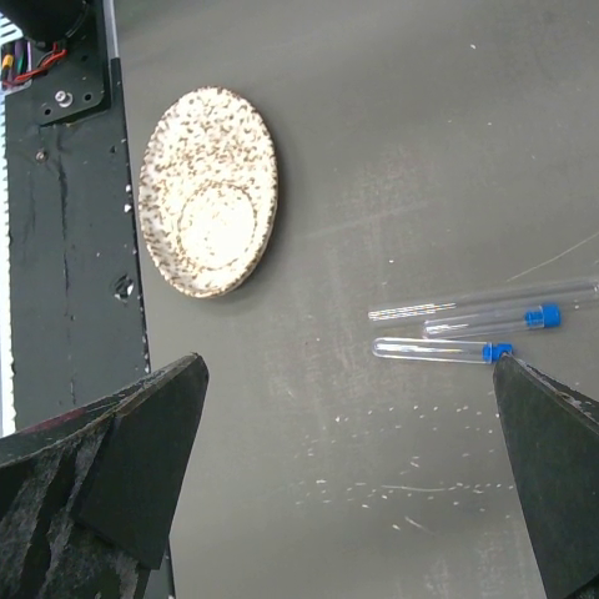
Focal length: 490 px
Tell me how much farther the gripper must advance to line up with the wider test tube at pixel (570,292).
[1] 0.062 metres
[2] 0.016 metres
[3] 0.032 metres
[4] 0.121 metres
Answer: [4]
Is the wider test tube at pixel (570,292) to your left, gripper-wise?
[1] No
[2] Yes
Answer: [1]
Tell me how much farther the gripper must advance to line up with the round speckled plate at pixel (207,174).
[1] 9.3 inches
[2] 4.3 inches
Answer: [1]
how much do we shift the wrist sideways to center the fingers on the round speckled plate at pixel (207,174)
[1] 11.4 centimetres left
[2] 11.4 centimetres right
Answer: [1]
